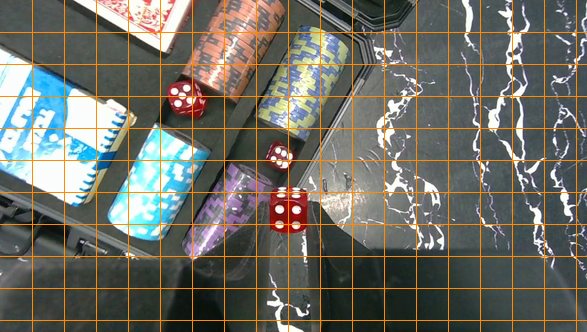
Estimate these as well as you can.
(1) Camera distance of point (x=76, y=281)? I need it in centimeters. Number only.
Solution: 3.2
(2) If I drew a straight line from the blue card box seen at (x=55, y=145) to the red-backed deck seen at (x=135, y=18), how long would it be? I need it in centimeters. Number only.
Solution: 9.0
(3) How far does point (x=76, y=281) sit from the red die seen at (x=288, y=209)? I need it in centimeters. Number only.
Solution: 10.9
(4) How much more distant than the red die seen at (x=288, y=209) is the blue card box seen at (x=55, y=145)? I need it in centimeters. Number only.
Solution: 3.9
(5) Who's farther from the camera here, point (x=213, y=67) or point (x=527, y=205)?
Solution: point (x=527, y=205)
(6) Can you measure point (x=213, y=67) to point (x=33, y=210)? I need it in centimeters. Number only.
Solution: 16.7
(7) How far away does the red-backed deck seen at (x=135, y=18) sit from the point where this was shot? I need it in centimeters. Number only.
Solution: 17.8
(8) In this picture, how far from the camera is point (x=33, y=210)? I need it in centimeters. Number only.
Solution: 21.0
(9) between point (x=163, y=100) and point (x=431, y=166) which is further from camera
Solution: point (x=431, y=166)
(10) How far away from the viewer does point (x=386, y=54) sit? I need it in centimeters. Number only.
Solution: 25.9
